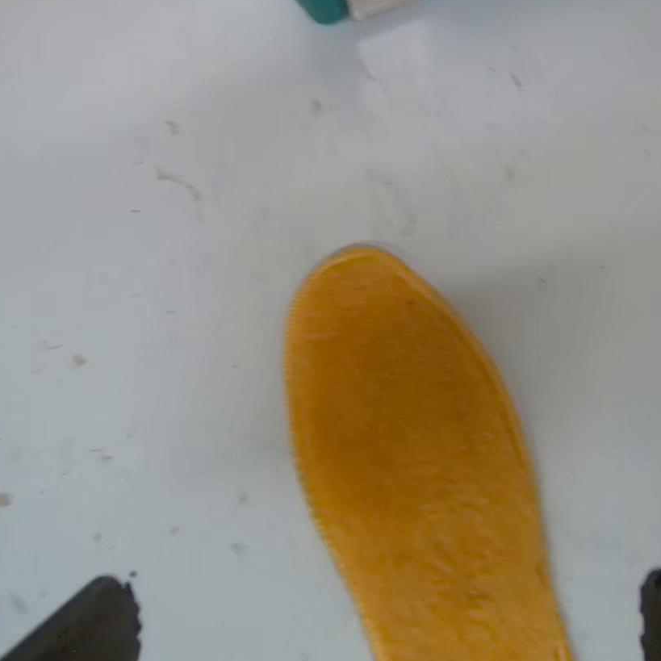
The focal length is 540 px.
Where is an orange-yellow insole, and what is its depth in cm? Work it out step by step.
Location: (406, 433)
Opposite edges: (335, 562), (538, 504)
Size in the image = sqrt((538 - 335)^2 + (562 - 504)^2) = 211 px
True size ≈ 7.2 cm
Depth = focal length * true size / size in the image = 540 * 7.2 / 211 = 18.4 cm
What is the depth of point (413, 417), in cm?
20.1
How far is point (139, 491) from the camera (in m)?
0.209
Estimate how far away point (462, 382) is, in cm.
20.3
